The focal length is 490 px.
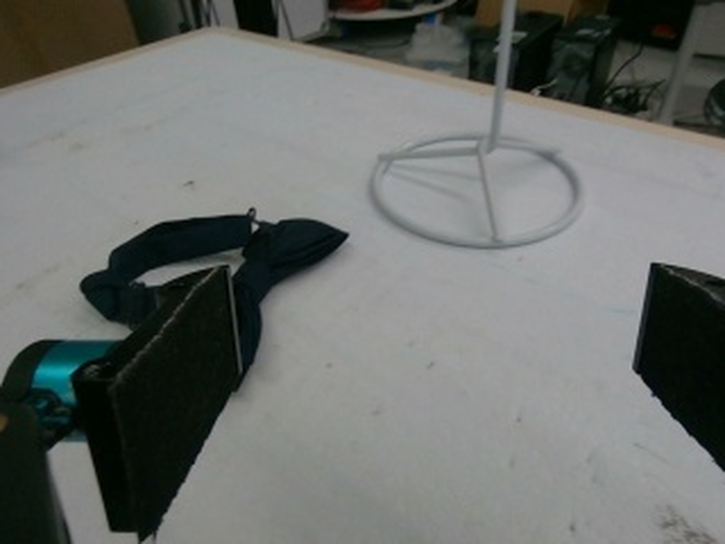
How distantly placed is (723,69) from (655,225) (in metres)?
2.20

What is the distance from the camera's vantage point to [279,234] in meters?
0.27

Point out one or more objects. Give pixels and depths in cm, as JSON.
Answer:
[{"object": "thin strap", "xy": [171, 243], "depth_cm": 27.2}]

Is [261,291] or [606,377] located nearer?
[606,377]

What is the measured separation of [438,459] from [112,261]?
0.624ft

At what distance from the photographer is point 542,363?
0.684 feet

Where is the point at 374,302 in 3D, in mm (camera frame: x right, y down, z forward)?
(6, 15, 245)

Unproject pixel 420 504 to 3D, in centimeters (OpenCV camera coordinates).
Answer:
(2.0, 8.0, 16.9)

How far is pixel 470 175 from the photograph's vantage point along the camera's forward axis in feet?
1.08

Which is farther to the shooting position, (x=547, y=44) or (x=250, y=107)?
(x=547, y=44)

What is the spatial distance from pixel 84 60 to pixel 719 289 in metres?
2.15

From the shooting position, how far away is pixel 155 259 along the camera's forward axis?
0.897 feet

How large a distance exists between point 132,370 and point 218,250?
212mm

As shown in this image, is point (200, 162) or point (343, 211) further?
point (200, 162)

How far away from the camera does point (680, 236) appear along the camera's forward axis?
0.27 metres

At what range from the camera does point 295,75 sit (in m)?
0.50

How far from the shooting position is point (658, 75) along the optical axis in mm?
2013

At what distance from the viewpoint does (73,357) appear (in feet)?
0.25
